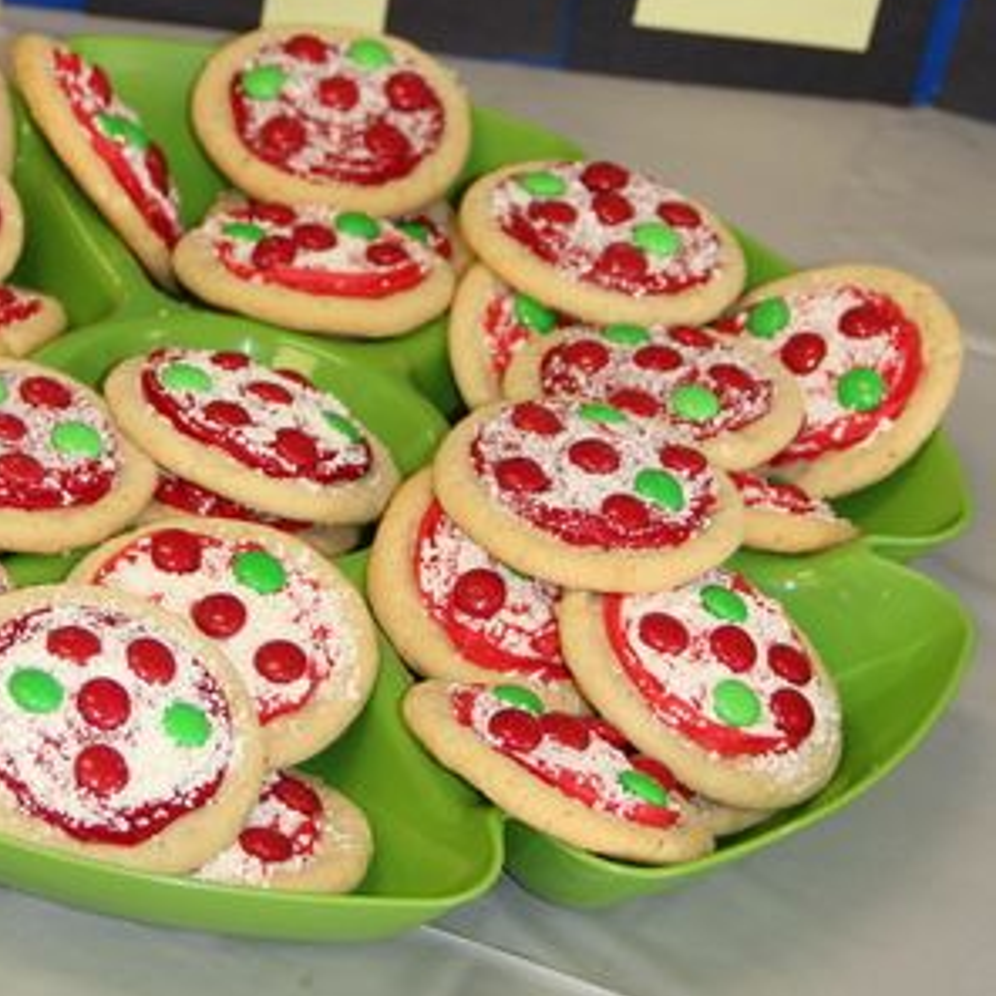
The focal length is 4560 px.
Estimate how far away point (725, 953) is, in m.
1.006
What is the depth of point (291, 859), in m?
0.975
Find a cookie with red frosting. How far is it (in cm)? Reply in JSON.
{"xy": [89, 728], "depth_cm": 96.0}
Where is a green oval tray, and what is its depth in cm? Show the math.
Pixel: (408, 358)
Edge pixels: (25, 143), (967, 492)
Size in the image = sqrt((967 - 25)**2 + (492 - 143)**2) = 1005 px
Real size ~ 25.1 cm
Depth = focal length * real size / size in the image = 4560 * 25.1 / 1005 = 113.9 cm
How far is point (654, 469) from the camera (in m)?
1.044
